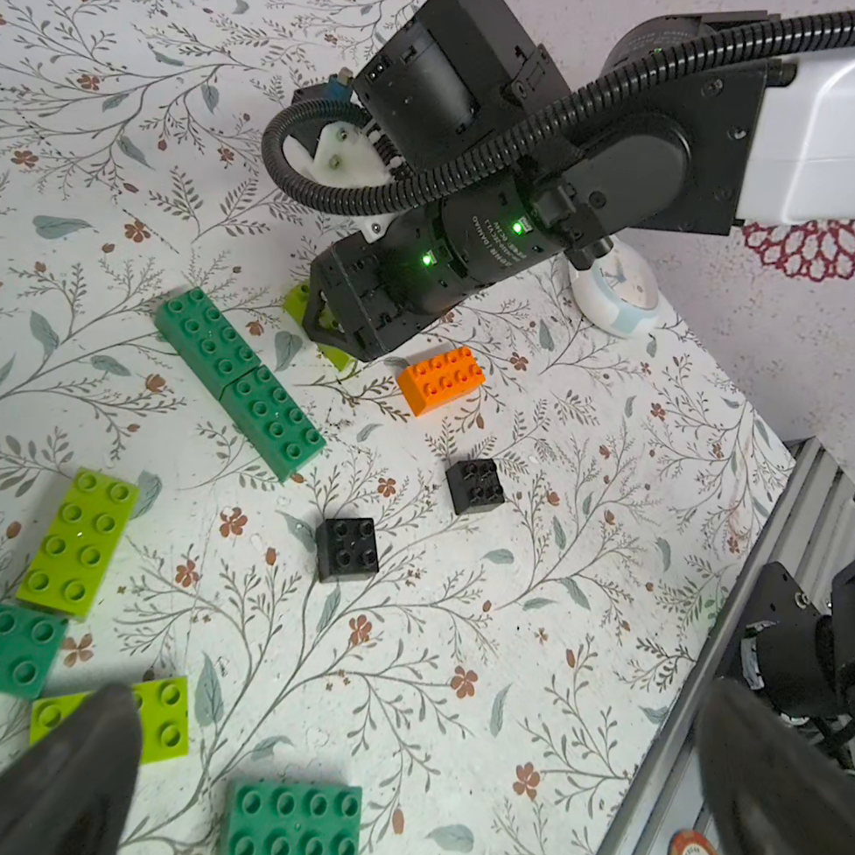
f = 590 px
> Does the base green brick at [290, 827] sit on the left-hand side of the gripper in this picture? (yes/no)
yes
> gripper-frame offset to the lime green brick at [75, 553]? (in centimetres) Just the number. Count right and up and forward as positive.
(-17.3, -11.5, 16.0)
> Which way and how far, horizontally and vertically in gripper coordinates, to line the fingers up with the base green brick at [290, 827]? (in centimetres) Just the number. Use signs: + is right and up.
(-6.5, -21.7)
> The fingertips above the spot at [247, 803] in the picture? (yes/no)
yes
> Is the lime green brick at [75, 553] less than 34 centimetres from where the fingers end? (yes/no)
yes
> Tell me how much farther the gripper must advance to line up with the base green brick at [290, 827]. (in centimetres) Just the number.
9.7
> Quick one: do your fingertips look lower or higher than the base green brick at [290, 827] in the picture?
higher
